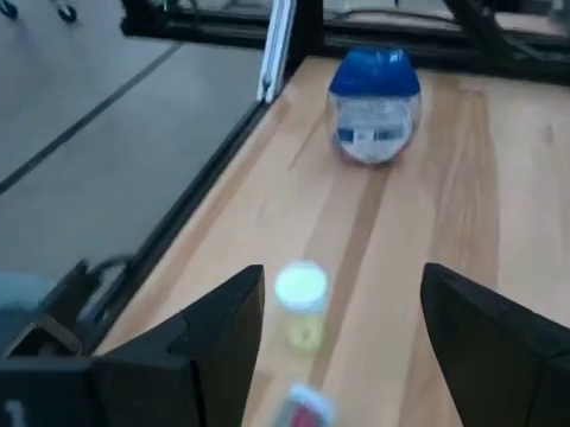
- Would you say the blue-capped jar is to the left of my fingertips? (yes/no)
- No
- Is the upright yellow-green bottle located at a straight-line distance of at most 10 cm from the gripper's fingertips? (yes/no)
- Yes
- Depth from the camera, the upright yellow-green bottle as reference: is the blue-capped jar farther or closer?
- Farther
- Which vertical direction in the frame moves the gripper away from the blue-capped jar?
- Down
